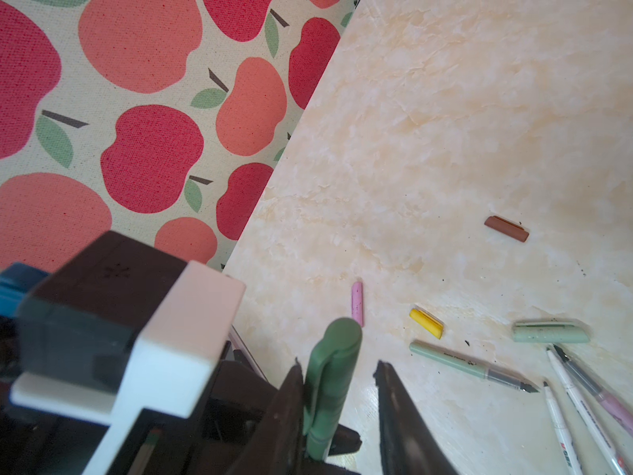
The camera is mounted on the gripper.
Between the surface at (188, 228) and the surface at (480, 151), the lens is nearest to the surface at (480, 151).
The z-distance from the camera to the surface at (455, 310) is 29.5 cm.
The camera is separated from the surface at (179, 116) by 48.9 cm.
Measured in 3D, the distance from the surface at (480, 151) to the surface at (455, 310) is 18.8 cm.
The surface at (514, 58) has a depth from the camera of 31.4 cm.
